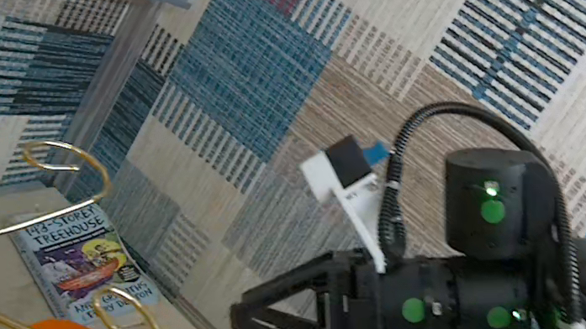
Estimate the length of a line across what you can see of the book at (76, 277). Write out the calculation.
Real span ≈ 12.9 cm
Endpoints: (43, 296), (127, 251)
Span in pixels = sqrt((127 - 43)^2 + (296 - 251)^2) = 95 px
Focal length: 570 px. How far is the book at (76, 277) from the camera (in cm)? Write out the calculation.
Depth = focal length * real span / span in pixels = 570 * 12.9 / 95 = 77.4 cm
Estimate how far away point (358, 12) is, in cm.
80.2
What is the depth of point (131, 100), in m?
0.93
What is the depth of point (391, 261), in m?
0.40
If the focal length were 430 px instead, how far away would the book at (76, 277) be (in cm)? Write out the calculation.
Depth = focal length * real span / span in pixels = 430 * 12.9 / 95 = 58.4 cm
